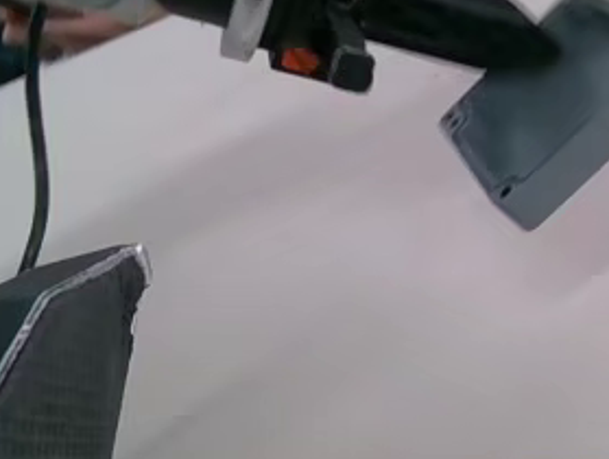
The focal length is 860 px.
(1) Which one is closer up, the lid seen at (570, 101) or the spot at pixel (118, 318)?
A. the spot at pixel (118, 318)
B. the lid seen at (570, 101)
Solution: A
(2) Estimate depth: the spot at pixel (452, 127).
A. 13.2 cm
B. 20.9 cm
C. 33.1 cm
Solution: C
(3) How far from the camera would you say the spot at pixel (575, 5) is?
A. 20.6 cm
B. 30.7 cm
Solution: B
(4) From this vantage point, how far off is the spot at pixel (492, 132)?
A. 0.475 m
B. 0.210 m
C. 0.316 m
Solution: C
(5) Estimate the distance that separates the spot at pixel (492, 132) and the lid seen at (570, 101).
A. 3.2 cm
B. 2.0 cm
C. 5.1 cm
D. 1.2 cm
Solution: A
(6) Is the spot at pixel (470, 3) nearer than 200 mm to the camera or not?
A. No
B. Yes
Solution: A
